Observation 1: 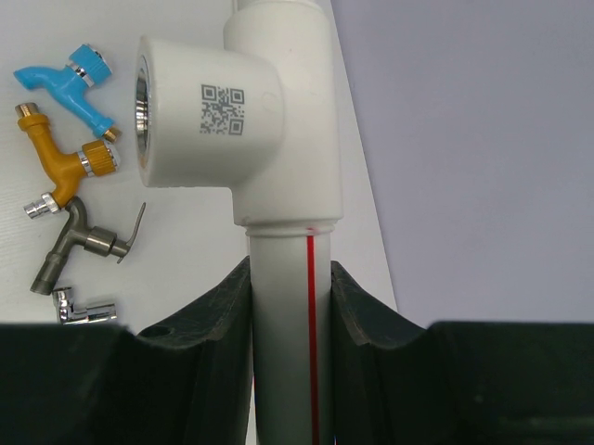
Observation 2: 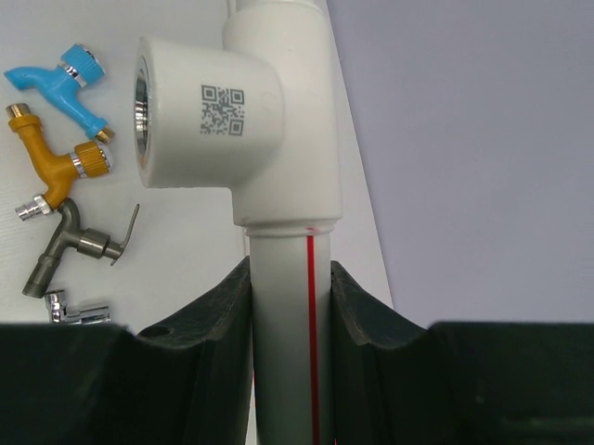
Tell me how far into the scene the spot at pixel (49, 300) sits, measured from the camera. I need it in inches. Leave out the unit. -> 14.8
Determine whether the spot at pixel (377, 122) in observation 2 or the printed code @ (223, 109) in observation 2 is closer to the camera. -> printed code @ (223, 109) in observation 2
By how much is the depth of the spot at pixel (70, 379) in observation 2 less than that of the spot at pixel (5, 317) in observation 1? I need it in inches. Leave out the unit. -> 13.3
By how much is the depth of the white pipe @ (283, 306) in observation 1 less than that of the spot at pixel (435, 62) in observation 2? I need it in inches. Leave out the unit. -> 16.1
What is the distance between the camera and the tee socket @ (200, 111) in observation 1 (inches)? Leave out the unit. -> 3.3
